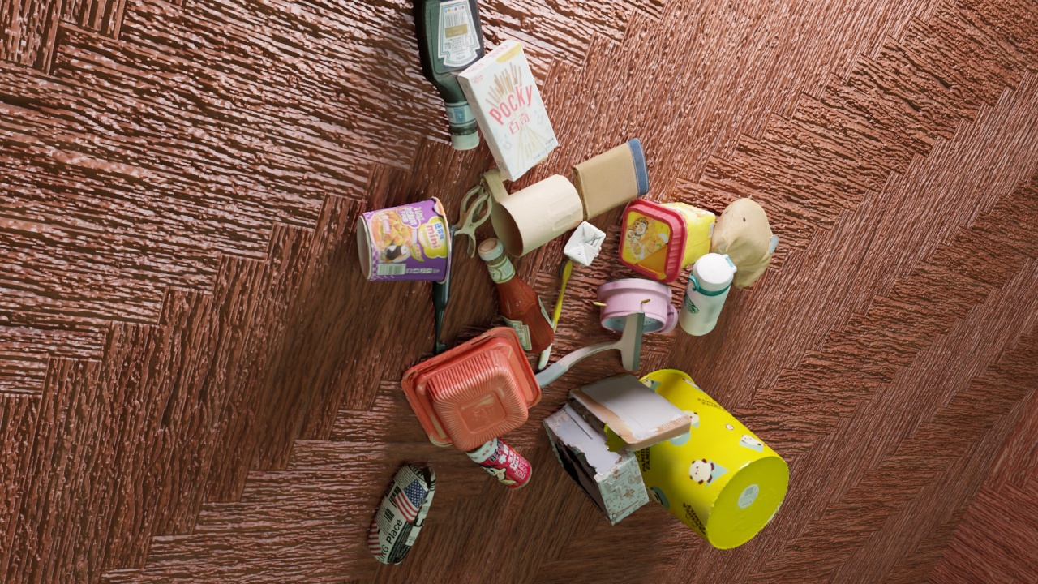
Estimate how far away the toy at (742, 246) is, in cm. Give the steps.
Opposite edges: (723, 210), (764, 272)
Physical size parallel to the image plane ≈ 12.2 cm
Size in pixels = √((764 − 723)² + (272 − 210)²) = 74 px
Focal length ≈ 740 px
Distance = focal length × physical size / size in pixels = 740 × 12.2 / 74 = 122.0 cm
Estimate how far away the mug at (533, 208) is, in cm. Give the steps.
Opposite edges: (490, 214), (583, 213)
Physical size parallel to the image plane ≈ 12.8 cm
Size in pixels = √((583 − 490)² + (214 − 213)²) = 93 px
Distance = focal length × physical size / size in pixels = 740 × 12.8 / 93 = 101.8 cm
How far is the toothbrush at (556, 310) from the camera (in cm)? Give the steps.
Opposite edges: (568, 260), (540, 370)
Physical size parallel to the image plane ≈ 17.9 cm
Size in pixels = √((568 − 540)² + (370 − 260)²) = 114 px
Distance = focal length × physical size / size in pixels = 740 × 17.9 / 114 = 116.2 cm
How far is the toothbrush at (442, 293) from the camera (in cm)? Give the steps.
Opposite edges: (451, 232), (445, 350)
Physical size parallel to the image plane ≈ 16.2 cm
Size in pixels = √((451 − 445)² + (350 − 232)²) = 118 px
Distance = focal length × physical size / size in pixels = 740 × 16.2 / 118 = 101.6 cm
